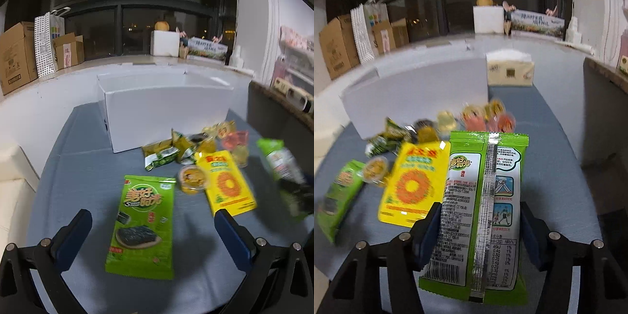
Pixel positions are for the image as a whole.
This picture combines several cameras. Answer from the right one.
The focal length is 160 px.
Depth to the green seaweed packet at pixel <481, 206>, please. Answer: about 10.9 centimetres
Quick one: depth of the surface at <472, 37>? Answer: about 48.3 centimetres
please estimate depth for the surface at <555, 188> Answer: about 18.3 centimetres
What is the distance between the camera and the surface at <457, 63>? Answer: about 21.9 centimetres
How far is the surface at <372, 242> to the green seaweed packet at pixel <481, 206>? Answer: about 15.8 centimetres
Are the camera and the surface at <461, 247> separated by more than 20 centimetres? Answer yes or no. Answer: no
